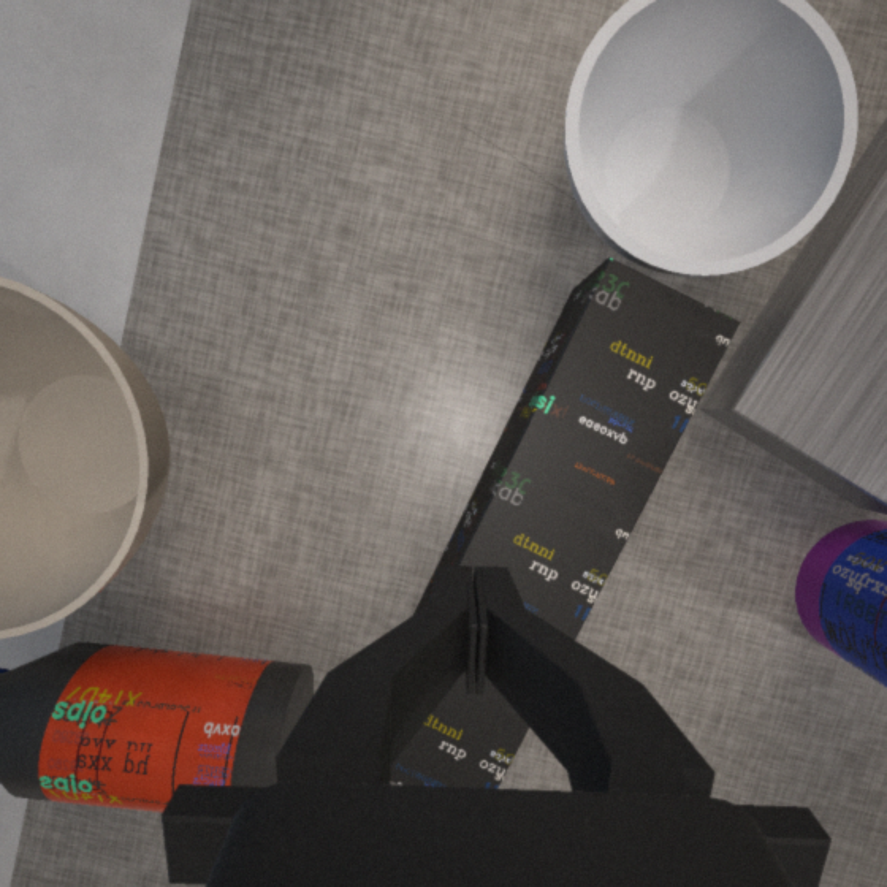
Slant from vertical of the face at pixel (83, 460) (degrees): 90 degrees
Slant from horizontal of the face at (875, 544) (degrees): 90 degrees
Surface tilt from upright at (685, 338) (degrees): 90 degrees
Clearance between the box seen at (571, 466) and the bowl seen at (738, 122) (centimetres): 0.7 cm
